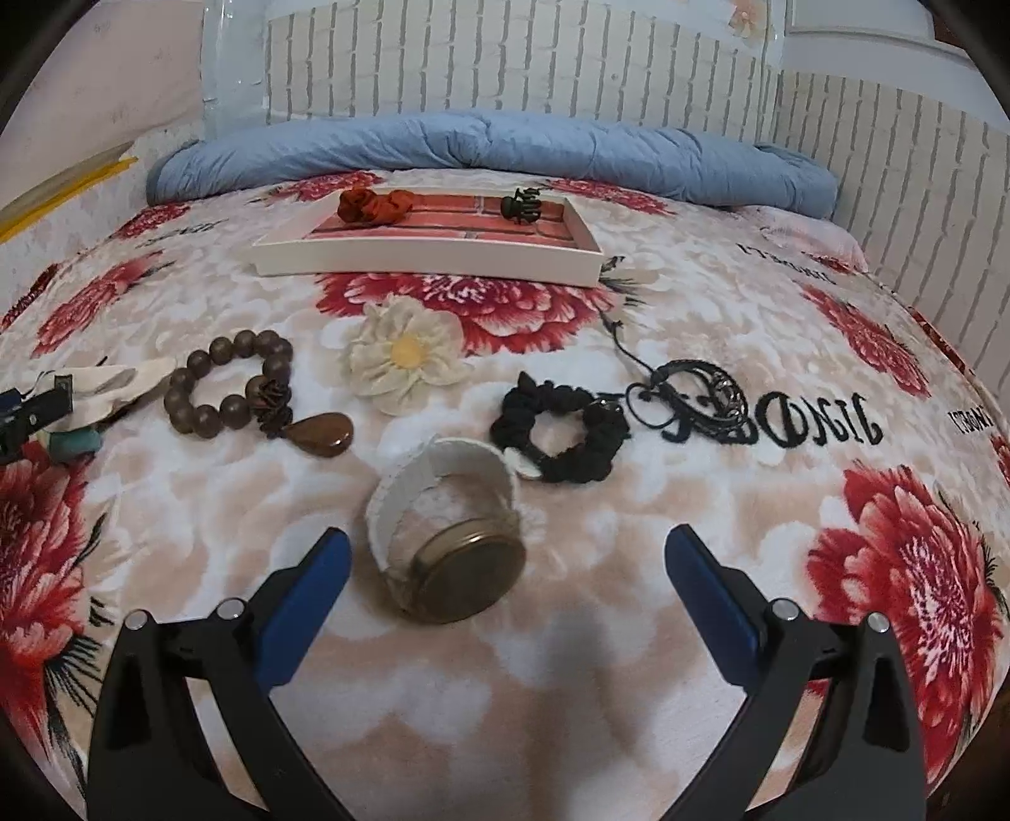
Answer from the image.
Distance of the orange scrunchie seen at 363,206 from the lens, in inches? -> 15.7 in.
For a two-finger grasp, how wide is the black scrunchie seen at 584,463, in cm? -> 6.0 cm.
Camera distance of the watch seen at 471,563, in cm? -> 11.0 cm.
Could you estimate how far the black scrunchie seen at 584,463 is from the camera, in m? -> 0.169 m.
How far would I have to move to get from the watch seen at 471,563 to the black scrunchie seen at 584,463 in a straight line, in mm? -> 77 mm.
